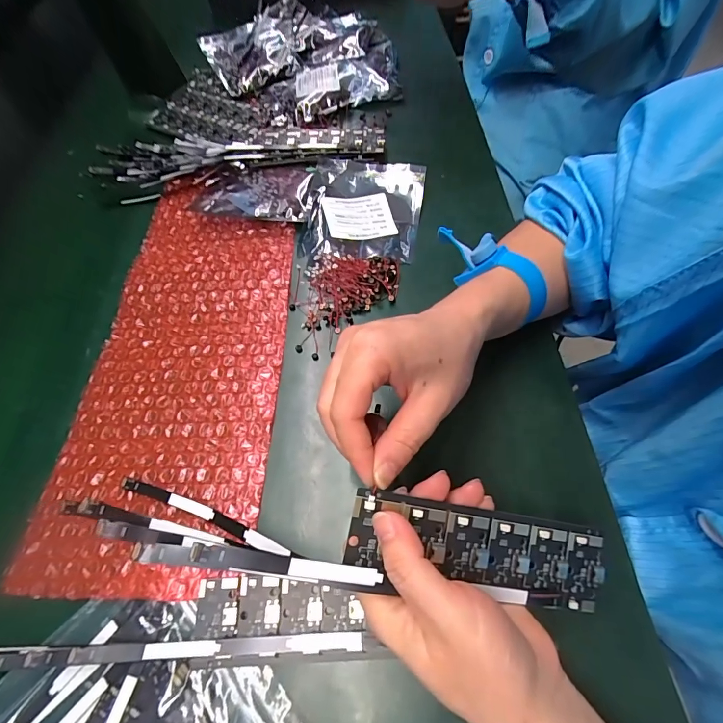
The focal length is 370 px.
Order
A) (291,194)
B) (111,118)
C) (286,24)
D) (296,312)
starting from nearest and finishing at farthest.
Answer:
(296,312)
(291,194)
(111,118)
(286,24)

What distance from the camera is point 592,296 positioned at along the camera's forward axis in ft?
0.717

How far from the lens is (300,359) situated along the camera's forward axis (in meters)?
0.275

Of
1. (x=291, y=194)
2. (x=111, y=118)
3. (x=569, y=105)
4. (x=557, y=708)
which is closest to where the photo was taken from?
(x=557, y=708)

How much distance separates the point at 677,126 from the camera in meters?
0.182

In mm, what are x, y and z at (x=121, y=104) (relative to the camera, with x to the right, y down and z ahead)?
(-280, -300, 451)

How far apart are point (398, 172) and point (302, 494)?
28.2 centimetres

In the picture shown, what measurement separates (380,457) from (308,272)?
0.192 meters

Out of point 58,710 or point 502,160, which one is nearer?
point 58,710

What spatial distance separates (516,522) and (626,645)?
87 mm

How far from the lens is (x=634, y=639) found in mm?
175

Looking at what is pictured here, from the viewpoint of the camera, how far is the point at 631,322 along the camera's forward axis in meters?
0.191

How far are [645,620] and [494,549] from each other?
0.096 meters

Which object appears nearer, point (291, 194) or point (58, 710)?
point (58, 710)

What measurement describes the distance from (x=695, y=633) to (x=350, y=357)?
0.217m

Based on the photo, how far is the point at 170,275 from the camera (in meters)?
0.318

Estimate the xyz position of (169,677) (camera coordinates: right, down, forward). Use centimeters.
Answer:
(-9.5, 15.9, 18.2)

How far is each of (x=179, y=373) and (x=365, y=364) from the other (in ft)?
0.594

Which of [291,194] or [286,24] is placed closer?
[291,194]

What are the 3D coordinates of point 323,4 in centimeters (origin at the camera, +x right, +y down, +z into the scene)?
(-4.8, -45.8, 49.0)

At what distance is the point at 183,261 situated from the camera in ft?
1.069

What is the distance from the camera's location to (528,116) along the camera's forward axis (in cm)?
65.2

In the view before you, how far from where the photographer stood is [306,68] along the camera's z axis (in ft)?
1.447
